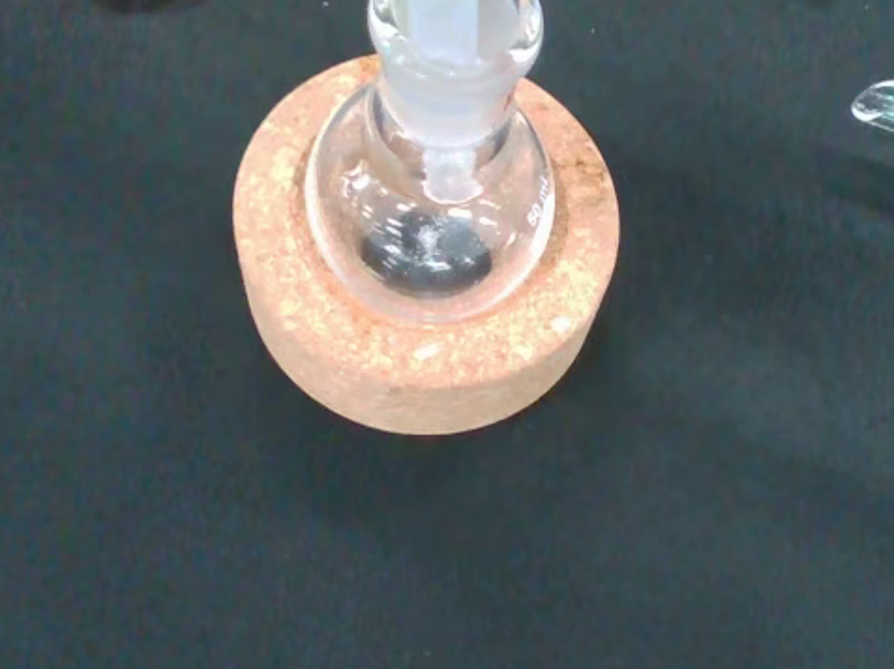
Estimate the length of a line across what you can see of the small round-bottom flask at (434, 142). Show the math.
True size ~ 4.4 cm
Edges: (312, 151), (536, 135)
Size in the image = sqrt((536 - 312)**2 + (151 - 135)**2) = 225 px
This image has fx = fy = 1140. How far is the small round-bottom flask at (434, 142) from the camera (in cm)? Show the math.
Distance = focal length * true size / size in the image = 1140 * 4.4 / 225 = 22.3 cm
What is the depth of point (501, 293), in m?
0.228
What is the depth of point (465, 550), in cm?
23.8
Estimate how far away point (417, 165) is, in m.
0.209
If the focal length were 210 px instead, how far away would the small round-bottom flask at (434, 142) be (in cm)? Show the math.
Distance = focal length * true size / size in the image = 210 * 4.4 / 225 = 4.1 cm
